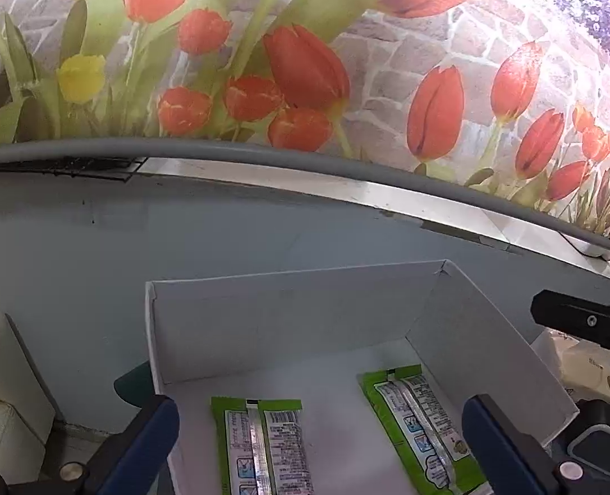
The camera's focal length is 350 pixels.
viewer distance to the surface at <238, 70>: 26.2 cm
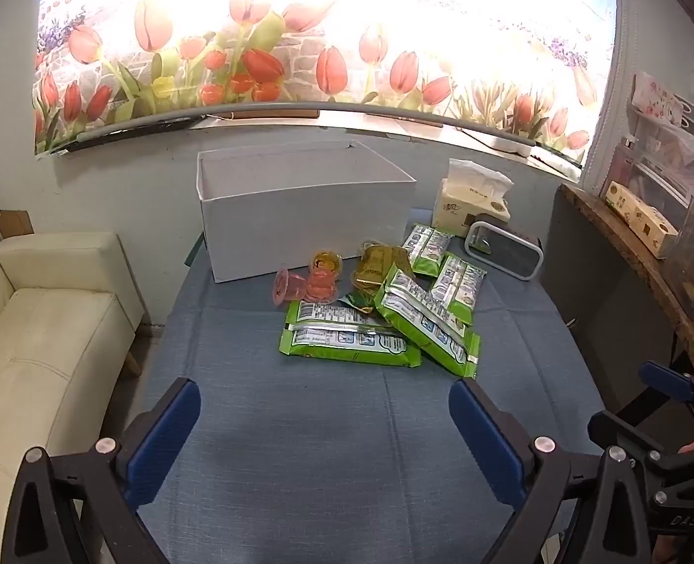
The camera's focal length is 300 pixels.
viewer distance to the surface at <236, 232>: 33.5 cm
